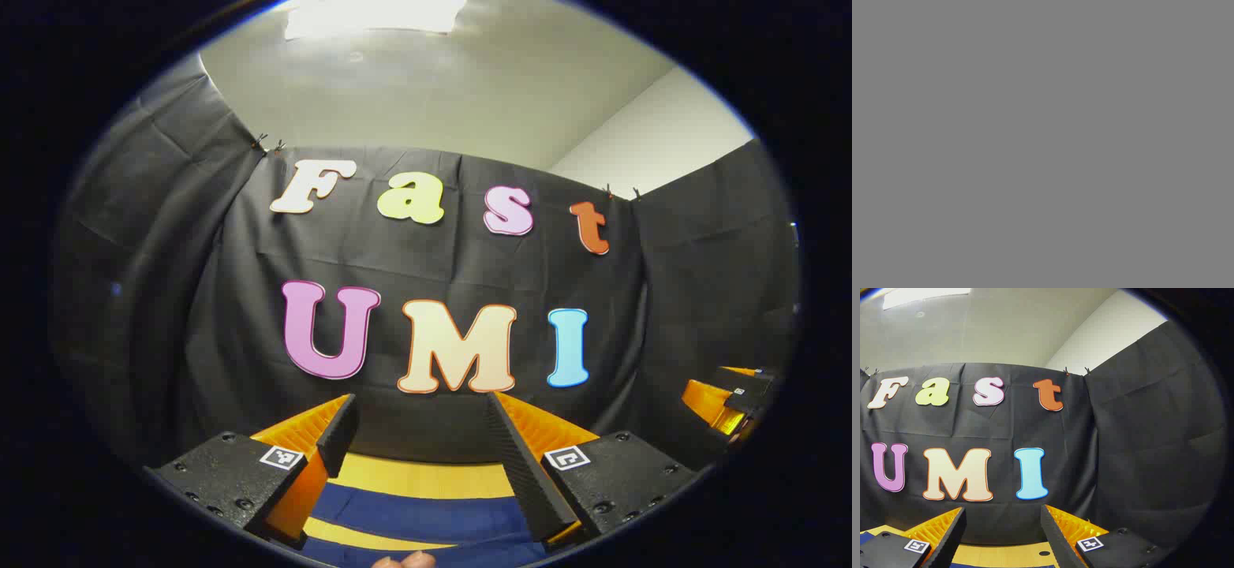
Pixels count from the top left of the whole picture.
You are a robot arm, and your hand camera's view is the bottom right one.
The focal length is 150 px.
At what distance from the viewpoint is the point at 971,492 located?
55.2 centimetres

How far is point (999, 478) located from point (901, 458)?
510 mm

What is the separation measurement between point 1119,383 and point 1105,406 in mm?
228

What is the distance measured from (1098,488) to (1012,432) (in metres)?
0.670

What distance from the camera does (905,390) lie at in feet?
1.701

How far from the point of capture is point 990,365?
0.875m

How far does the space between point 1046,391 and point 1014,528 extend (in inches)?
37.34

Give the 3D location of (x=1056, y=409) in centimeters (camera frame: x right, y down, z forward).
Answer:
(6.2, -13.1, 96.2)

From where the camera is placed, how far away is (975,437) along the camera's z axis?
2.213ft

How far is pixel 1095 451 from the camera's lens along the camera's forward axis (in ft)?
3.128

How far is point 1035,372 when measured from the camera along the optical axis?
1029mm

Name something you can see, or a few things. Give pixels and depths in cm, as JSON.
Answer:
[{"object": "table", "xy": [1004, 554], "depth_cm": 45.9}]

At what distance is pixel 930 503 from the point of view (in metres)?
0.442

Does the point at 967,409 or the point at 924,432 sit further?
the point at 967,409

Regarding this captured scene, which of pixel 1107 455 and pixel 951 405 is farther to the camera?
pixel 1107 455

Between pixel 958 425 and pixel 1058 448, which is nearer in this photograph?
pixel 958 425

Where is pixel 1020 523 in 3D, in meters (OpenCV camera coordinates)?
(-0.099, 0.527, 0.589)

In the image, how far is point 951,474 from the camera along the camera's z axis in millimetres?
543
